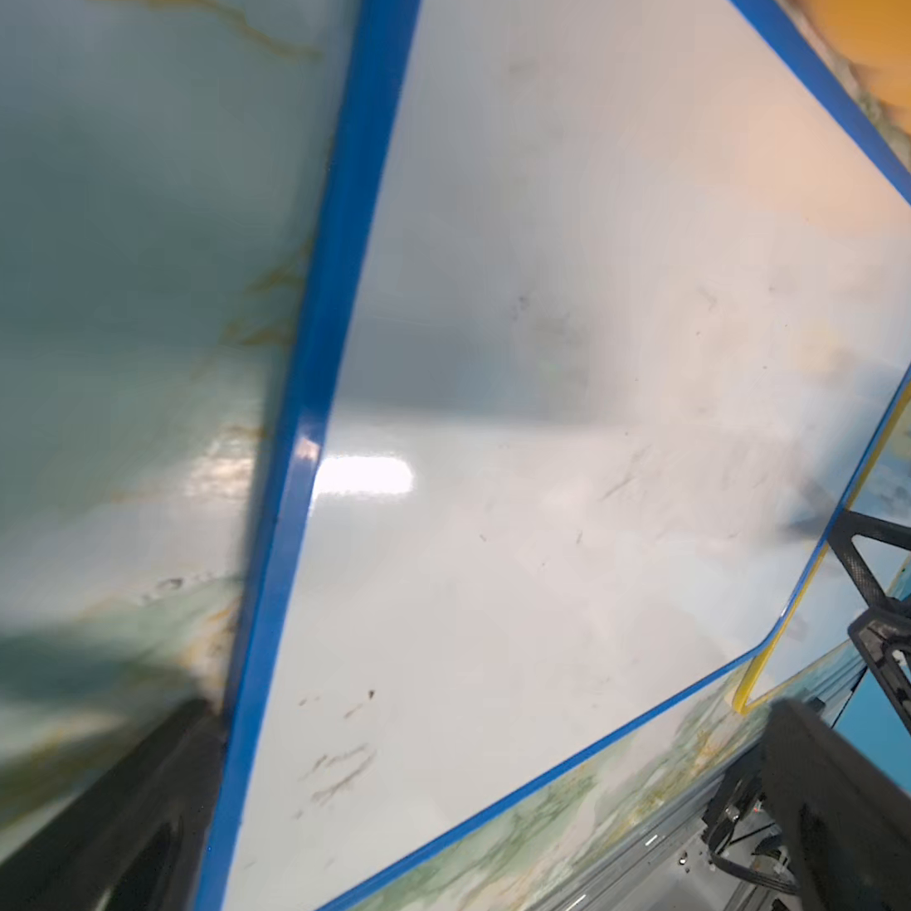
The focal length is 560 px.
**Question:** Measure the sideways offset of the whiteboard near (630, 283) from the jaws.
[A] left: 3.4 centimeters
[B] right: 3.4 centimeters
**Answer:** B

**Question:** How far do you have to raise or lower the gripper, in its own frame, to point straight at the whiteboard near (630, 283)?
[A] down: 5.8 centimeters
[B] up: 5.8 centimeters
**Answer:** B

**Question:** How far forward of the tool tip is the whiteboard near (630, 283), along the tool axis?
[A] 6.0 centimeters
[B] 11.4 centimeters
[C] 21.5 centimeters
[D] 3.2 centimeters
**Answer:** A

